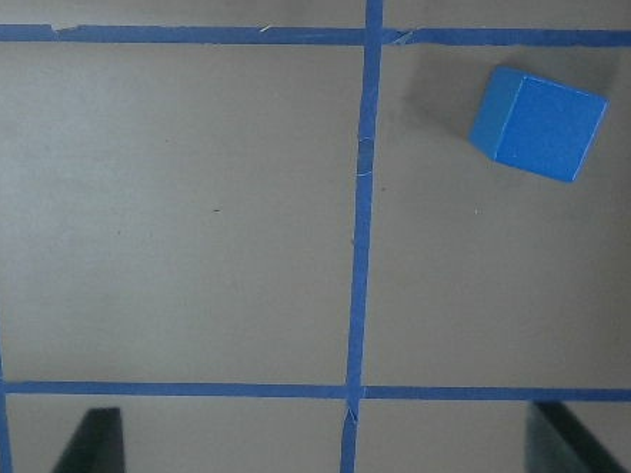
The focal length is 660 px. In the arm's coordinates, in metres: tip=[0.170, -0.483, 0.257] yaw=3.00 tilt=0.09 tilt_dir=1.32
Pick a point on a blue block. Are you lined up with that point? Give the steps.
Blue block: at (536, 123)
Going straight down, the gripper lands at: (295, 188)
Gap right in the image ≈ 0.127 m
Gap up in the image ≈ 0.044 m
Image right, in the arm's axes = (cos(yaw), sin(yaw)) = (cos(3.00), sin(3.00)) = (-0.990, 0.141)
Image up, in the arm's axes = (-sin(yaw), cos(yaw)) = (-0.141, -0.990)
Move = gap right · image right + gap up · image up = 0.127 · (-0.990, 0.141) + 0.044 · (-0.141, -0.990) = (-0.132, -0.026) m
Target = tip + move = (0.170, -0.483) + (-0.132, -0.026) = (0.038, -0.509) m
Distance to move = √((-0.132)² + (-0.026)²) = 0.135 m
Lined up (within 0.02 m)? 0.135 ≥ 0.02, so no
